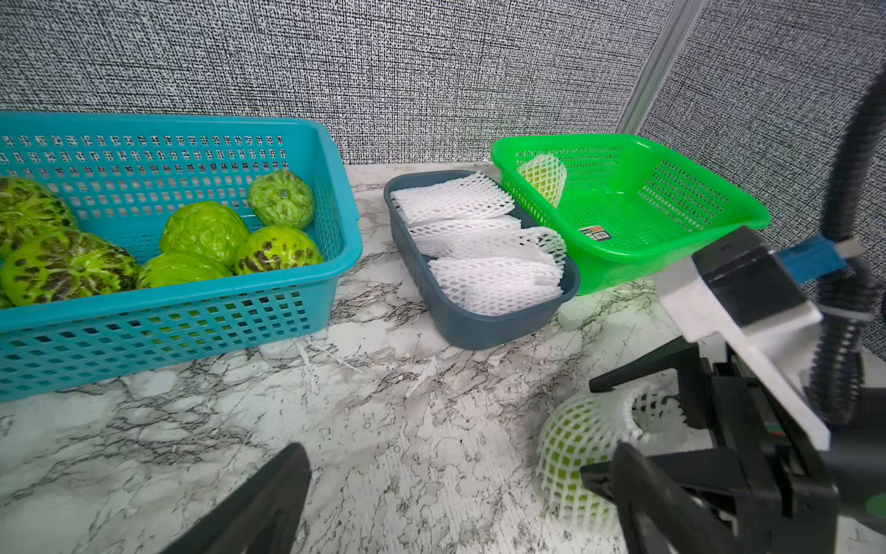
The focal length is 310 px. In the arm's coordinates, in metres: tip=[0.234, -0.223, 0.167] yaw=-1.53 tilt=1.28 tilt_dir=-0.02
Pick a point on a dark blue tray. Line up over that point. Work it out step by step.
Dark blue tray: pixel (472, 331)
Going straight down, the gripper lands at: (409, 548)
Offset right in the image ≈ 0.040 m
Offset up in the image ≈ 0.138 m
Image right, in the arm's axes = (cos(yaw), sin(yaw)) = (cos(-1.53), sin(-1.53)) = (0.041, -0.999)
Image up, in the arm's axes = (-sin(yaw), cos(yaw)) = (0.999, 0.041)
Move = offset right × image right + offset up × image up = 0.040 × (0.041, -0.999) + 0.138 × (0.999, 0.041) = (0.140, -0.034) m
Target = tip + move = (0.234, -0.223) + (0.140, -0.034) = (0.374, -0.257) m
Length of the move = √(0.140² + (-0.034)²) = 0.144 m
Lined up already (within 0.02 m)? 0.144 ≥ 0.02, so no
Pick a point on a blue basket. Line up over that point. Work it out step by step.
Blue basket: pixel (127, 168)
Going straight down, the gripper lands at: (409, 548)
Offset right in the image ≈ -0.327 m
Offset up in the image ≈ 0.281 m
Image right, in the arm's axes = (cos(yaw), sin(yaw)) = (cos(-1.53), sin(-1.53)) = (0.041, -0.999)
Image up, in the arm's axes = (-sin(yaw), cos(yaw)) = (0.999, 0.041)
Move = offset right × image right + offset up × image up = -0.327 × (0.041, -0.999) + 0.281 × (0.999, 0.041) = (0.267, 0.338) m
Target = tip + move = (0.234, -0.223) + (0.267, 0.338) = (0.501, 0.115) m
Length of the move = √(0.267² + 0.338²) = 0.431 m
Lined up already (within 0.02 m)? 0.431 ≥ 0.02, so no
